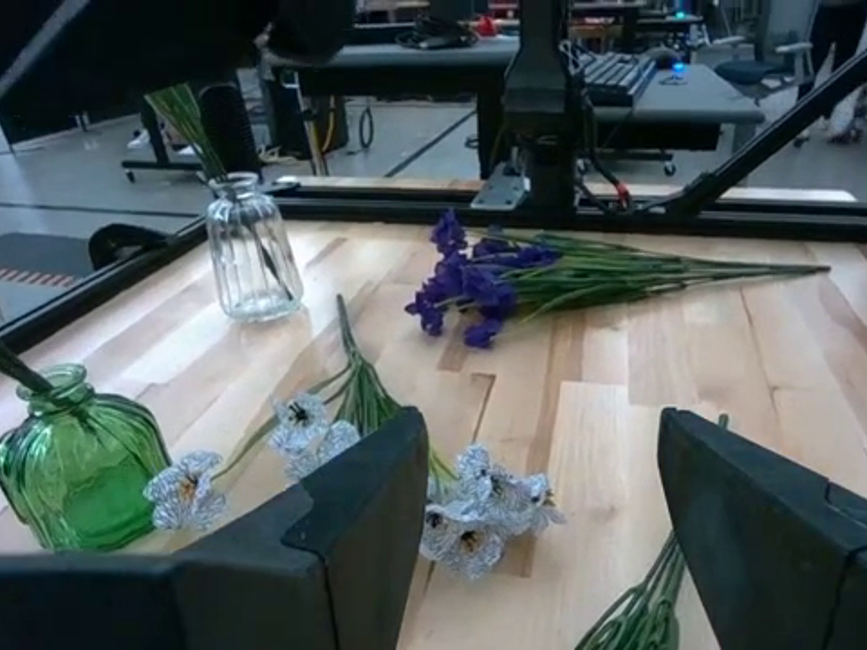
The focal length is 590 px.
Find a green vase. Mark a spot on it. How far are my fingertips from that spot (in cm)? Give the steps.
Where the fingertips would meet: at (546, 432), depth ≈ 11.0 cm
Green vase: at (80, 459), depth ≈ 26.0 cm
Ahead = object depth − fingertip depth = 26.0 − 11.0 = 15.0 cm
Right of the fingertips ≈ -19.5 cm
Down from the fingertips ≈ 3.9 cm
Straight-line distance = √(ahead² + right² + down²) = √(15.0² + (-19.5)² + 3.9²) = 24.9 cm
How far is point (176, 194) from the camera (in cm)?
372.3
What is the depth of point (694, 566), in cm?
9.2
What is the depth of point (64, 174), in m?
4.216
